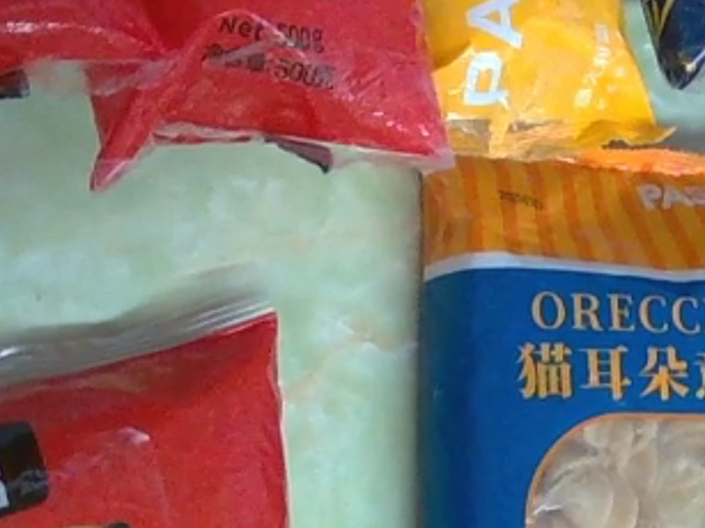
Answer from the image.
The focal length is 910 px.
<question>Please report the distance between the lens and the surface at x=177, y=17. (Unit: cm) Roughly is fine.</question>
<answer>18 cm.</answer>
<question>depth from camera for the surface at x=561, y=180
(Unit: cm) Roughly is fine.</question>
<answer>30 cm.</answer>
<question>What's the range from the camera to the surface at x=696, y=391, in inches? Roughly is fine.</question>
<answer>11 in.</answer>
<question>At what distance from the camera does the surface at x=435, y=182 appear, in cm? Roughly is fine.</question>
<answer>30 cm.</answer>
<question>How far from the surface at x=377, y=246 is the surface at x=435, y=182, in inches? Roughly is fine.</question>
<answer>1 in.</answer>
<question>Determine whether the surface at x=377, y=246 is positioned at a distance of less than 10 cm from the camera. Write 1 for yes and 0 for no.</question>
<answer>0</answer>
